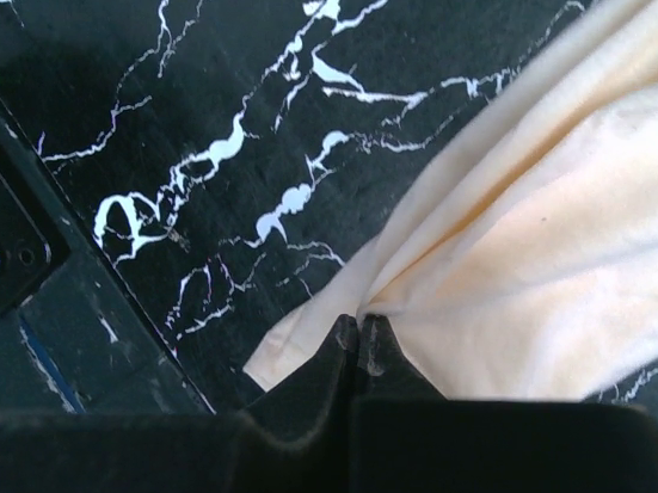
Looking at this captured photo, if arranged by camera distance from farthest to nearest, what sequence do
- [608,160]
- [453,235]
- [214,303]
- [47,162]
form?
[47,162]
[214,303]
[453,235]
[608,160]

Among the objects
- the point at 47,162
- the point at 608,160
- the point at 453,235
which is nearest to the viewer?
the point at 608,160

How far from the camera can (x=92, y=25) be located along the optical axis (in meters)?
0.218

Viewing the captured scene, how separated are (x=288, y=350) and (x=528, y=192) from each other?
0.361 ft

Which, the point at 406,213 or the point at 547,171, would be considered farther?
the point at 406,213

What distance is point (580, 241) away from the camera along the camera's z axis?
146mm

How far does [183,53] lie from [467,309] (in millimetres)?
142

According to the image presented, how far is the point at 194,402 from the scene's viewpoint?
9.30 inches

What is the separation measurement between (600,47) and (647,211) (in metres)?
0.050

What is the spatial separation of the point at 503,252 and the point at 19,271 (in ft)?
0.719

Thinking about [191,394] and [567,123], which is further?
[191,394]

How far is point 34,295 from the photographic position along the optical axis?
26.4cm

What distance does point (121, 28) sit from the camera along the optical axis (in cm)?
21.3

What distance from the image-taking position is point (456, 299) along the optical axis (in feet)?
0.535

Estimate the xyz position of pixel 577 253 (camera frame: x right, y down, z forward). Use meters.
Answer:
(0.074, 0.002, 0.147)

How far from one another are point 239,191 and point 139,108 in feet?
0.178

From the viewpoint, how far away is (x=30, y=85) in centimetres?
23.7

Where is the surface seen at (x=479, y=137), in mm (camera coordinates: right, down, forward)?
(49, -35, 164)

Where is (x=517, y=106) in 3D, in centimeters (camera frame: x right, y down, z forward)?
(5.9, -4.4, 15.7)

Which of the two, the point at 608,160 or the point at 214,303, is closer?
the point at 608,160

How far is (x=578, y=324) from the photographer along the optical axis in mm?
154

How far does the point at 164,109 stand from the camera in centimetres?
21.2

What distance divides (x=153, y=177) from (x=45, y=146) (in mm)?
57
